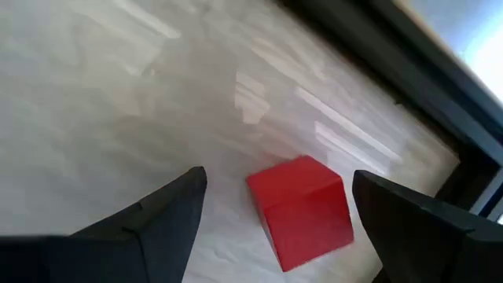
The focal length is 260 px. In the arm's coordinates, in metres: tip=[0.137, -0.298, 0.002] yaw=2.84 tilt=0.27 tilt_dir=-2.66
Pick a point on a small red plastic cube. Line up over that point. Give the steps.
Small red plastic cube: pixel (302, 210)
Going straight down, the gripper lands at: (276, 185)
Gap right in the image: about 0.002 m
Gap up in the image: about 0.000 m
Image right, in the arm's axes = (cos(yaw), sin(yaw)) = (cos(2.84), sin(2.84)) = (-0.955, 0.297)
Image up, in the arm's axes = (-sin(yaw), cos(yaw)) = (-0.297, -0.955)
Move = gap right * image right + gap up * image up = 0.002 * (-0.955, 0.297) + 0.000 * (-0.297, -0.955) = (-0.002, 0.001) m
New position = tip + move = (0.137, -0.298) + (-0.002, 0.001) = (0.135, -0.297) m
Length of the move = sqrt((-0.002)^2 + 0.001^2) = 0.002 m
Lined up before moving (within 0.02 m)? 0.002 < 0.02, so yes
